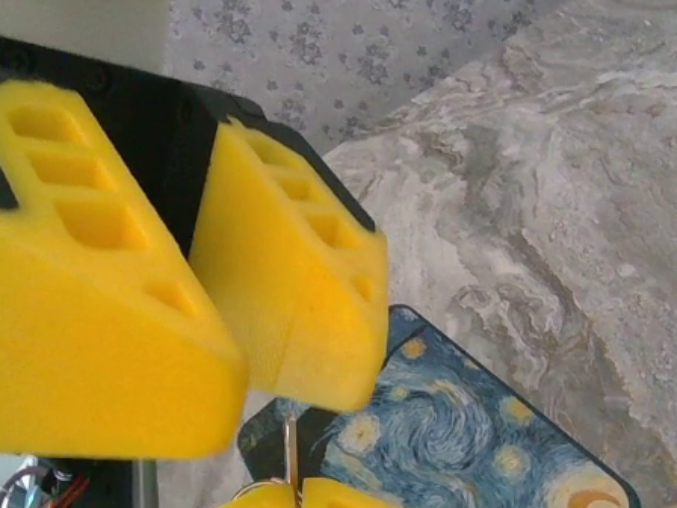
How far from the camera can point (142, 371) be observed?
6.9cm

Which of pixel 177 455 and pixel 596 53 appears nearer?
pixel 177 455

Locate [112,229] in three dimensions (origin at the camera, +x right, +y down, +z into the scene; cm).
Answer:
(-3.2, -0.4, 8.1)

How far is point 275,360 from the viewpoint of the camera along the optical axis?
0.356 feet

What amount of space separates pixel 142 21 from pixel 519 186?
1.336 ft

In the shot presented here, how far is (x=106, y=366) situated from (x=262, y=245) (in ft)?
0.158

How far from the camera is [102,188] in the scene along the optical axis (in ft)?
0.281

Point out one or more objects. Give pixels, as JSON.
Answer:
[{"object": "key", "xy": [287, 448]}]

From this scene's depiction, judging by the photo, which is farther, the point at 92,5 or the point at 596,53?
the point at 596,53

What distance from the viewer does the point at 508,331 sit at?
0.396 meters

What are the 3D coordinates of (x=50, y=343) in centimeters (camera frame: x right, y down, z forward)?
(-3.4, 1.1, 6.8)

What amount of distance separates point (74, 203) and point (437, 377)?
0.818ft

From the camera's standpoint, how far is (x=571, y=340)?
37.0 cm

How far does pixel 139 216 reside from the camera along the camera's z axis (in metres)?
0.081

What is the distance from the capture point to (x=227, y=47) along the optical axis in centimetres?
65.9

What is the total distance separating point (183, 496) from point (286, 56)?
48.7 cm

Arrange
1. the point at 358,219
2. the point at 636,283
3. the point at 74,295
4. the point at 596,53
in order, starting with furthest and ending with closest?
the point at 596,53 > the point at 636,283 > the point at 358,219 > the point at 74,295

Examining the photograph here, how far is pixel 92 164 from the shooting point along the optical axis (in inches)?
3.41
